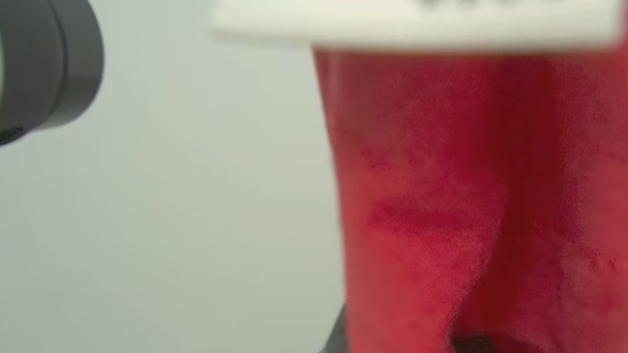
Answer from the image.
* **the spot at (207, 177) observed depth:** 608 mm
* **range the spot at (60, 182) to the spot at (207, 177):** 145 mm
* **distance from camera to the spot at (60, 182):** 561 mm
